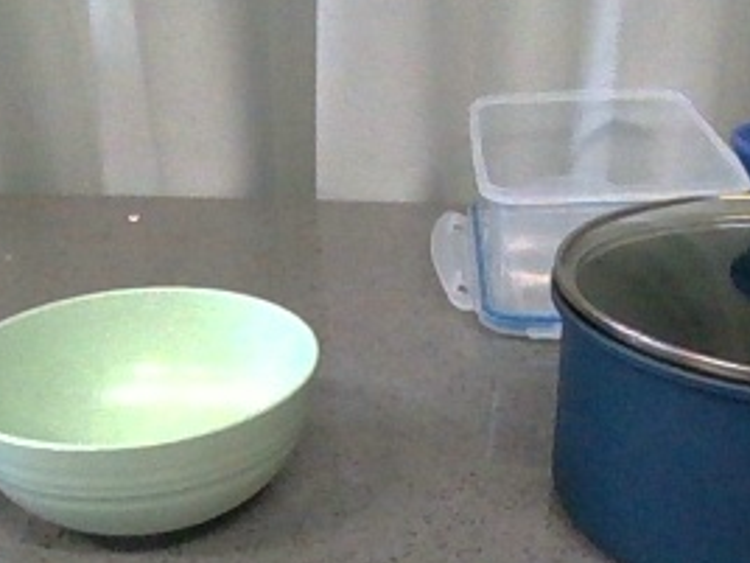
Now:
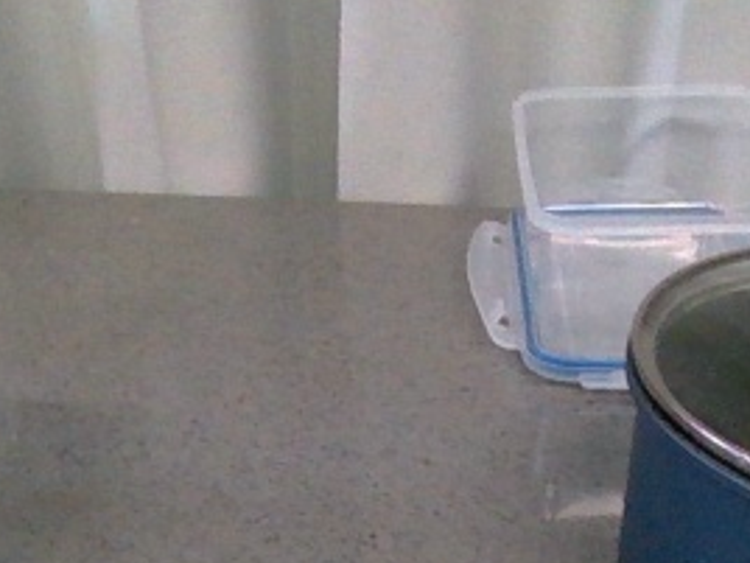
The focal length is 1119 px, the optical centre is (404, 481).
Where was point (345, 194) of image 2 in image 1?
[323, 194]
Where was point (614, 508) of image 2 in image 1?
[551, 420]
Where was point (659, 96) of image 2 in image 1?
[600, 100]
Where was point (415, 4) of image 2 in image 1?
[383, 22]
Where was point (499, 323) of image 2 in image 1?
[458, 290]
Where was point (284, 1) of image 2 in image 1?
[266, 22]
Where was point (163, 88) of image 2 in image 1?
[158, 100]
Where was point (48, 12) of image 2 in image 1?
[55, 34]
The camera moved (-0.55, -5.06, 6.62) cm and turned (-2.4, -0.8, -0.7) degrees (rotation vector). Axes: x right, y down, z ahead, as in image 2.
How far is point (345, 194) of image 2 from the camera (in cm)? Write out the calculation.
Match in image 1: (323, 194)
Lens distortion: small
With the camera's turn undone = (323, 194) rotated by (2.4, 0.8, 0.7) degrees = (342, 143)
Shift in y = 143 - 194 = -51 px
Pixels from centre = 143 - 481 = -338 px
Depth = (focal length * move down - pixels from centre * move ahead) / shift = (1119 * (-5.06) - (-338) * 6.62) / (-51) = (-5662.14 - (-2237.56)) / (-51) = -3424.58 / (-51) = 67.1 cm
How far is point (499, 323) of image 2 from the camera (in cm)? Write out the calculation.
Match in image 1: (458, 290)
Lens distortion: small
With the camera's turn undone = (458, 290) rotated by (2.4, 0.8, 0.7) degrees = (477, 242)
Shift in y = 242 - 323 = -81 px
Pixels from centre = 242 - 481 = -239 px
Depth = (focal length * move down - pixels from centre * move ahead) / shift = (1119 * (-5.06) - (-239) * 6.62) / (-81) = (-5662.14 - (-1582.18)) / (-81) = -4079.96 / (-81) = 50.4 cm
